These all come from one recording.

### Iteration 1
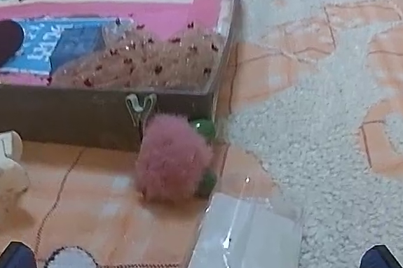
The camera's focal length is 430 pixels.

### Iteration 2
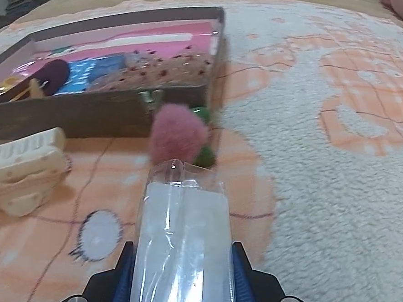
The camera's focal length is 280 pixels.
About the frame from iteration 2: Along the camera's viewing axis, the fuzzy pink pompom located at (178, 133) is 5.8 inches out.
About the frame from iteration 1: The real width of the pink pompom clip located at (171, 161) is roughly 1.3 inches.
